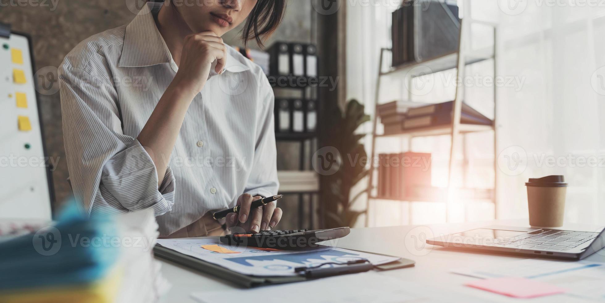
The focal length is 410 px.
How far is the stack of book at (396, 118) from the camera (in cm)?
249.6
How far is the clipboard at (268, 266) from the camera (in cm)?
51.8
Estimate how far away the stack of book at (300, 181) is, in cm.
325.8
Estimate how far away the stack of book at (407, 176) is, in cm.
247.3
